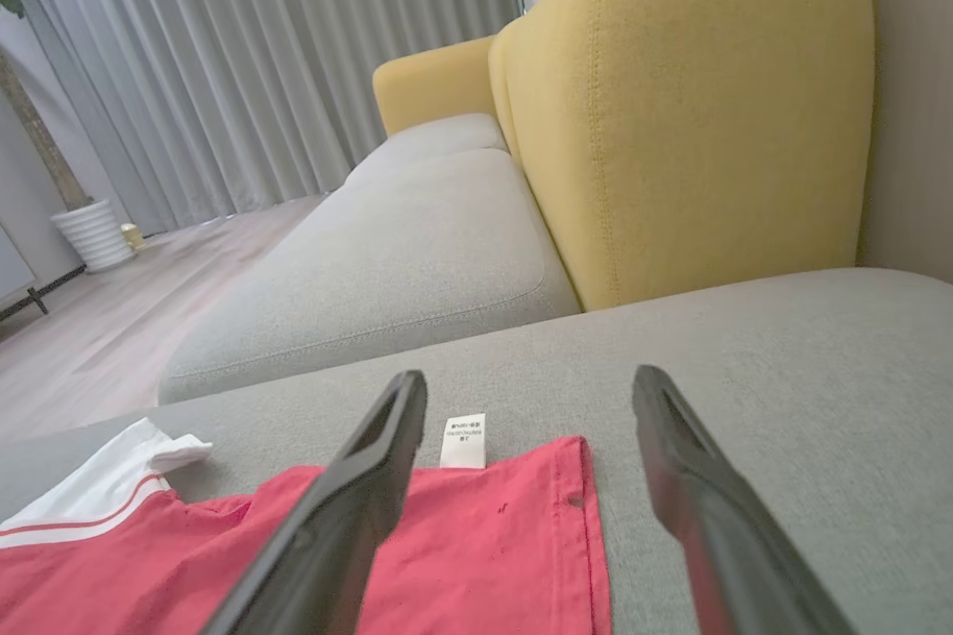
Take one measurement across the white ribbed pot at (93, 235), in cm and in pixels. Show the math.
True size ~ 28.2 cm
Opposite edges: (73, 246), (118, 223)
Size in the image = sqrt((118 - 73)**2 + (246 - 223)**2) = 51 px
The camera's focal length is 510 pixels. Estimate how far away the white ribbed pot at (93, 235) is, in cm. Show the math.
Depth = focal length * true size / size in the image = 510 * 28.2 / 51 = 282.0 cm
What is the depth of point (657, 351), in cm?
37.9
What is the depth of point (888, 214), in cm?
54.7
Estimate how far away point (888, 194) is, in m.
0.541
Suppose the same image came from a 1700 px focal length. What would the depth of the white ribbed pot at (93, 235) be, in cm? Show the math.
Depth = focal length * true size / size in the image = 1700 * 28.2 / 51 = 940.0 cm
